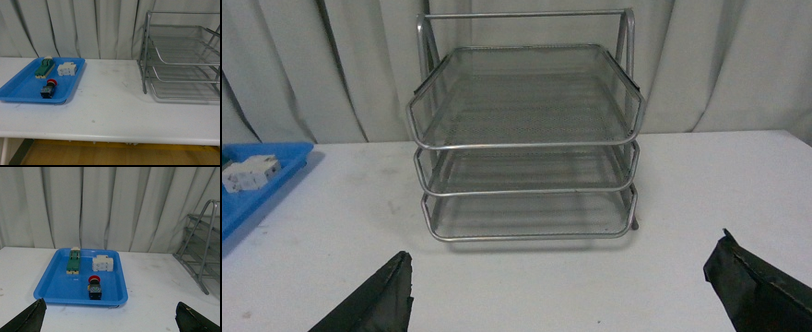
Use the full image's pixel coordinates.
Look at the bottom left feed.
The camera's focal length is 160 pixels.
from the fingertips, is the button seen at (94, 286) under 170 mm away
Reply YES or NO. NO
What distance along the pointing axis separates the jaws from the blue tray seen at (53, 286)? Use a full sentence. In the gripper's forward direction, the gap from the tips to the blue tray seen at (53, 286) measures 344 mm.
Q: lateral offset of the blue tray seen at (53, 286) from the end effector's fingertips. Use a full sentence. The TCP must translate sideways to align with the blue tray seen at (53, 286), by 138 mm to the left.
